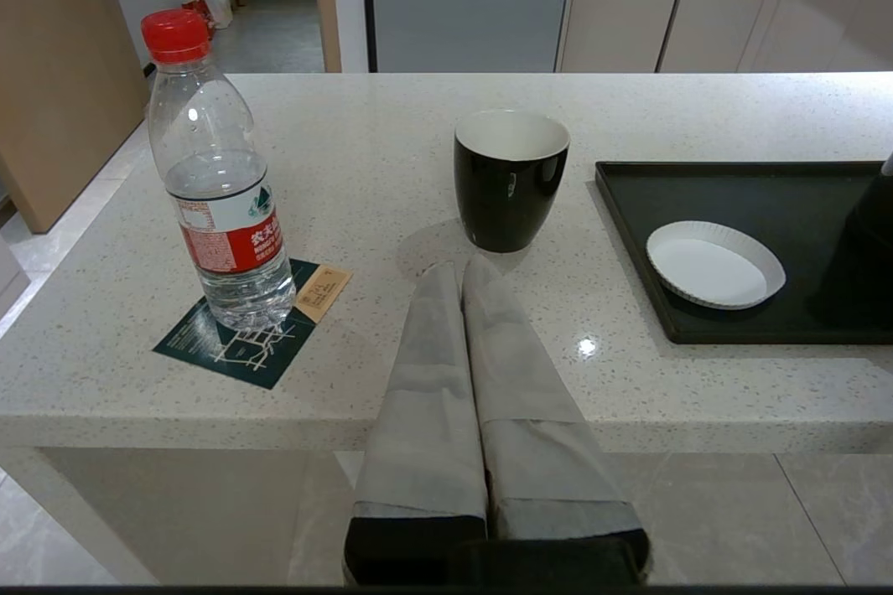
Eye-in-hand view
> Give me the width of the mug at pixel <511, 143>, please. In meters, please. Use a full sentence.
A gripper closing on the mug at pixel <511, 143> needs an opening of about 0.083 meters.
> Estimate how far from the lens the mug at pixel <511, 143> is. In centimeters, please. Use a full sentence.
The mug at pixel <511, 143> appears at a camera distance of 48.1 centimeters.
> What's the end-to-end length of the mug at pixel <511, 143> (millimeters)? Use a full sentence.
The estimated length of the mug at pixel <511, 143> is 123 millimeters.
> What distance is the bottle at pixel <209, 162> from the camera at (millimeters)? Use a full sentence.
The distance between the lens and the bottle at pixel <209, 162> is 314 millimeters.
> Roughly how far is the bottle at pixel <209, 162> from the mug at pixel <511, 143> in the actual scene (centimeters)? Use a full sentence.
In the real scene, the bottle at pixel <209, 162> and the mug at pixel <511, 143> are separated by 27.1 centimeters, point to point.
